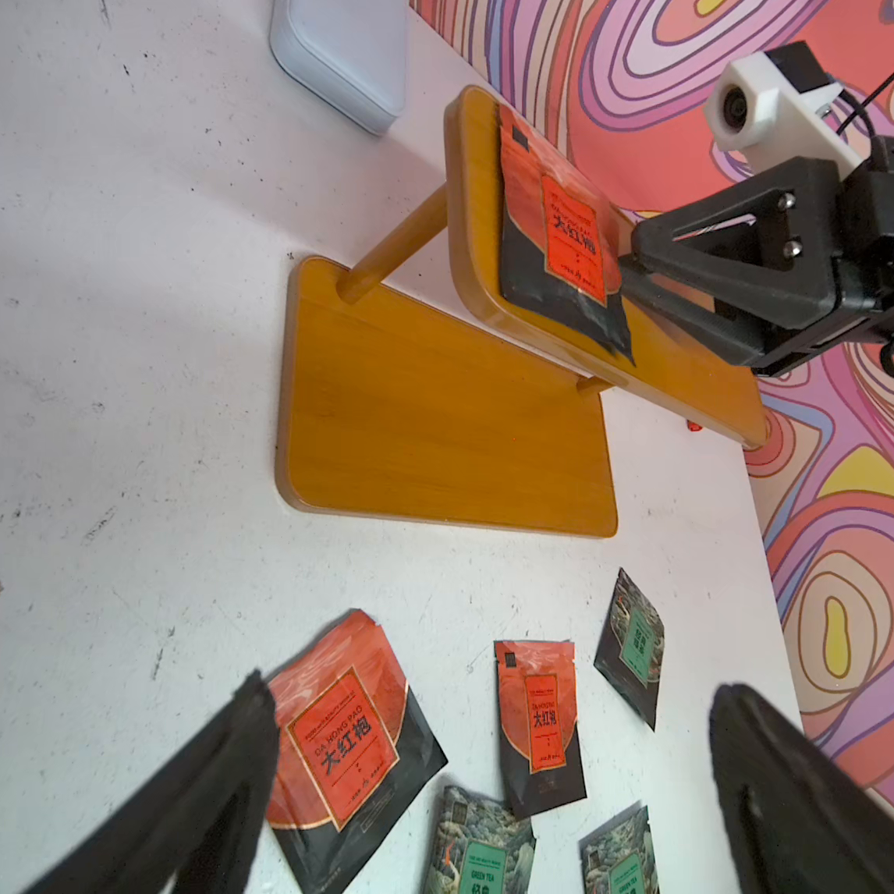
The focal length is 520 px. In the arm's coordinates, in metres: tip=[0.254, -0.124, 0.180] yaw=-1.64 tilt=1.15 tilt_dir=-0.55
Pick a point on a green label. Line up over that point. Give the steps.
Green label: pixel (487, 860)
Spot straight below the gripper: (177, 710)
Error right in the image ≈ 0.165 m
Error up in the image ≈ -0.067 m
Image right, in the arm's axes = (cos(yaw), sin(yaw)) = (cos(-1.64), sin(-1.64)) = (-0.069, -0.998)
Image up, in the arm's axes = (-sin(yaw), cos(yaw)) = (0.998, -0.069)
Move = error right × image right + error up × image up = 0.165 × (-0.069, -0.998) + (-0.067) × (0.998, -0.069) = (-0.078, -0.160) m
Goal = tip + move = (0.254, -0.124) + (-0.078, -0.160) = (0.176, -0.284) m
Distance to move = √((-0.078)² + (-0.160)²) = 0.178 m
Lined up before the move (within 0.02 m)? 0.178 ≥ 0.02, so no
